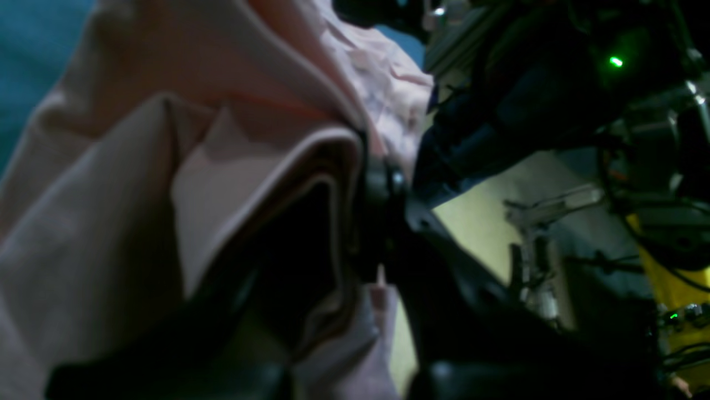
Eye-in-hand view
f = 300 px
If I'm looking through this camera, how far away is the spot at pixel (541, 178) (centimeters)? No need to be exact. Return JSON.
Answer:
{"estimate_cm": 250}
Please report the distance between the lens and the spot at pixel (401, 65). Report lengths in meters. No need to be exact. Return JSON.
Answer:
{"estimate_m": 0.35}
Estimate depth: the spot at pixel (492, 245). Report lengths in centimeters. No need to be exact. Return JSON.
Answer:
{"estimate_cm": 178}
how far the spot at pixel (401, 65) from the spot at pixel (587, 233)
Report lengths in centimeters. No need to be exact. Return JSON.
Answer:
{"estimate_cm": 301}
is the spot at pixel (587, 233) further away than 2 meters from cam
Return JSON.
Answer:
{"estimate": true}
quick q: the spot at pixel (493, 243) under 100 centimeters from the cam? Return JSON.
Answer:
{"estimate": false}
